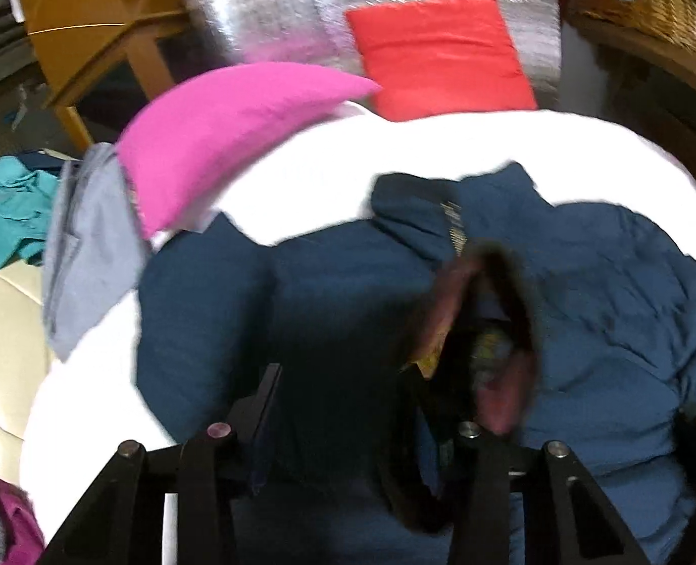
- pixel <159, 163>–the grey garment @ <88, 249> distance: 235 mm
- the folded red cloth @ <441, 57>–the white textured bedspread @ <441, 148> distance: 326 mm
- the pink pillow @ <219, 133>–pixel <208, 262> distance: 211 mm
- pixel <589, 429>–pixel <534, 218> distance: 188 mm
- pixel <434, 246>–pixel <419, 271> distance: 25 mm
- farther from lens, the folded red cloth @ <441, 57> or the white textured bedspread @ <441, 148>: the folded red cloth
